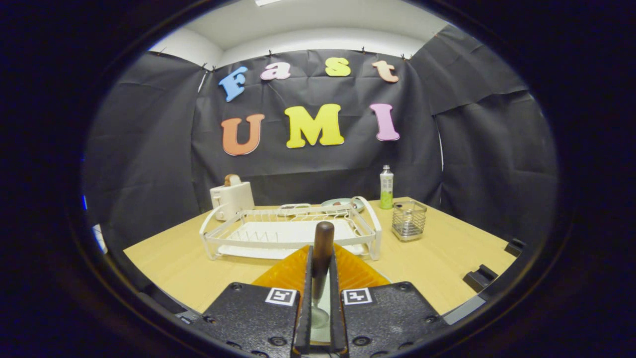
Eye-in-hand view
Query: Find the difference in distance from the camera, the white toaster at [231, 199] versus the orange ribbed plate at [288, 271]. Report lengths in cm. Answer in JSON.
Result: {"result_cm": 47.9}
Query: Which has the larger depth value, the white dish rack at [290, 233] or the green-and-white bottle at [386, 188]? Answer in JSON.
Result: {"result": "green-and-white bottle"}
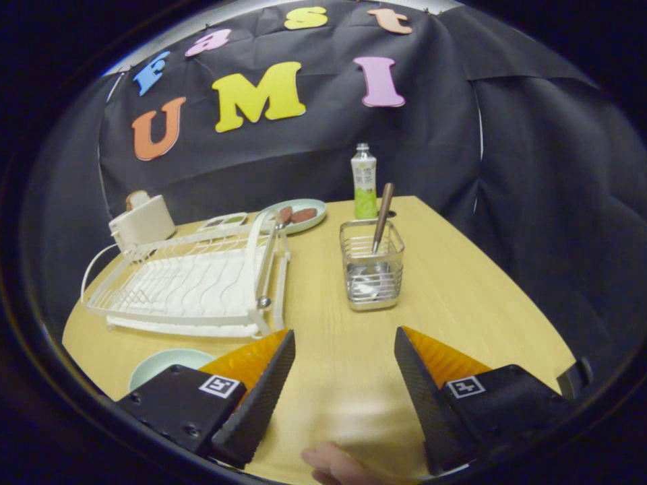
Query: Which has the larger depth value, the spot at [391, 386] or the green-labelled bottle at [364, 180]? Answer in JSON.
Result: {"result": "green-labelled bottle at [364, 180]"}
